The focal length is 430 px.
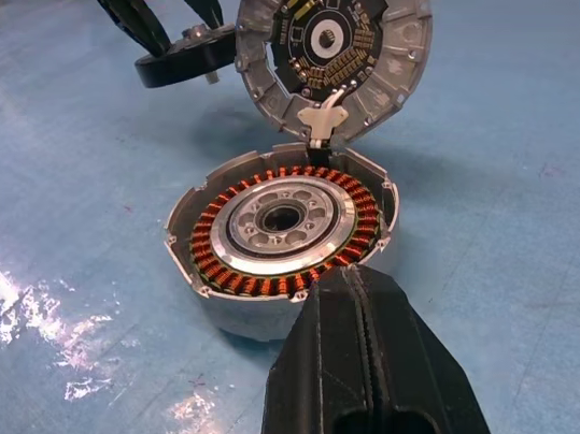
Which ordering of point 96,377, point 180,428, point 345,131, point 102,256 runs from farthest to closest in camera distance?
point 102,256, point 345,131, point 96,377, point 180,428

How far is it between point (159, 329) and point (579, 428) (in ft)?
0.51

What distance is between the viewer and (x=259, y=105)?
0.21 meters

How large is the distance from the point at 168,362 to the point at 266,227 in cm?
6.7

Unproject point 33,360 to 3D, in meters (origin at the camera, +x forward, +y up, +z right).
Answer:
(0.181, -0.062, -0.110)

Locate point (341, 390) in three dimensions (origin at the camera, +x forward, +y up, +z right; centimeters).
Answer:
(6.2, -2.6, 0.8)

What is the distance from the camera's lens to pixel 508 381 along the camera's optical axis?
0.455ft

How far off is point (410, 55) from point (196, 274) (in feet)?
0.40

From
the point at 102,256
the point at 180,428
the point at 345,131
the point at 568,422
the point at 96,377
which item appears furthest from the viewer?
the point at 102,256

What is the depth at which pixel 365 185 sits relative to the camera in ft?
0.62

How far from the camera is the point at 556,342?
145 millimetres

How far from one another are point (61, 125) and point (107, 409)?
0.889 feet

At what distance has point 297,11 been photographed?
0.638 feet

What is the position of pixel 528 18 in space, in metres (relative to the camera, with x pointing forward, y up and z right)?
(0.335, 0.157, 0.189)

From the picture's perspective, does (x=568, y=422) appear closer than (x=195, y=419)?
Yes

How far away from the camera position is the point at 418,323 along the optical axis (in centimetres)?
7.6

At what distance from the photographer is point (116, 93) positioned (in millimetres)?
377

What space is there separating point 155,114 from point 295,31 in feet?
0.56

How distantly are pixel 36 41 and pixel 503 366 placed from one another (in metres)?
0.63

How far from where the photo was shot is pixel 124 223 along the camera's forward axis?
24.0cm

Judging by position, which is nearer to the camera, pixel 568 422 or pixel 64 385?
pixel 568 422

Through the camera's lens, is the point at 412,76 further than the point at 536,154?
No

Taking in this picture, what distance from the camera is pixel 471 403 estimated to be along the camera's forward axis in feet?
0.20
